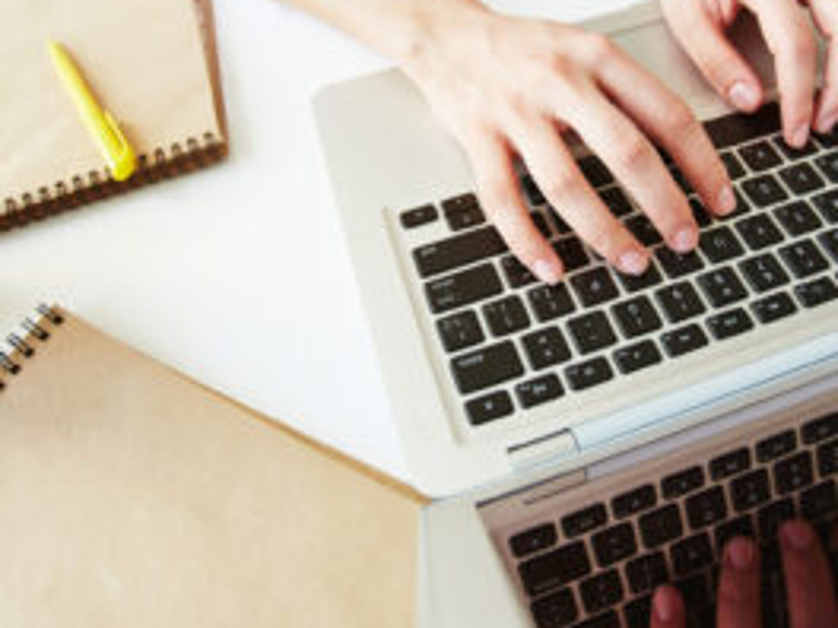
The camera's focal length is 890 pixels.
Input: How far from the camera would you say the spiral notebook at (11, 93) is?
Output: Approx. 44.0 centimeters
Input: How far from the camera would you say the surface at (201, 566) is?
Output: Approx. 29.8 centimeters
Input: How far from the camera would you say the brown kraft cover notebook at (96, 569) is?
Output: Approx. 29.9 centimeters
